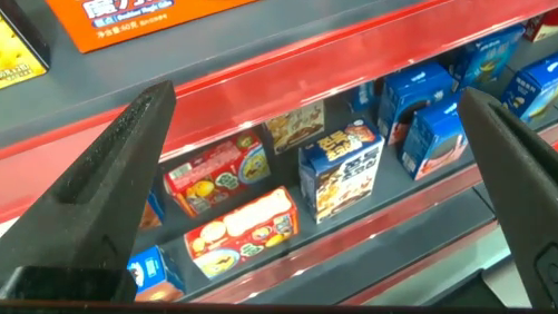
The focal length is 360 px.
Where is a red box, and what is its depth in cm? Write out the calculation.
Position in the image: (258, 225)
Edges: (191, 259), (295, 208)
Apparent span = √((295 - 191)² + (259 - 208)²) = 116 px
True span ≈ 14.0 cm
Distance = focal length × true span / apparent span = 360 × 14.0 / 116 = 43.4 cm
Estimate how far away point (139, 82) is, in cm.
19.6
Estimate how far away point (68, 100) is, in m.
0.19
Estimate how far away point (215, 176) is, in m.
0.51
